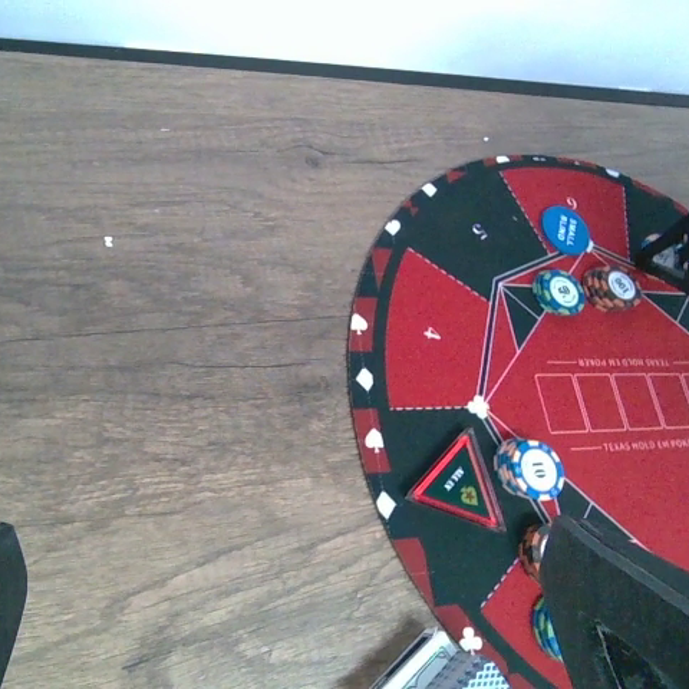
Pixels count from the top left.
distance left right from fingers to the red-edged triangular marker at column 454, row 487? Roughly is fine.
Right 4 in.
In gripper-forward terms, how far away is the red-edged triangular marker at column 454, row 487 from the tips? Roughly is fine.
9 in.
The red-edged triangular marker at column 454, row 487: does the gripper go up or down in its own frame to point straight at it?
Down.
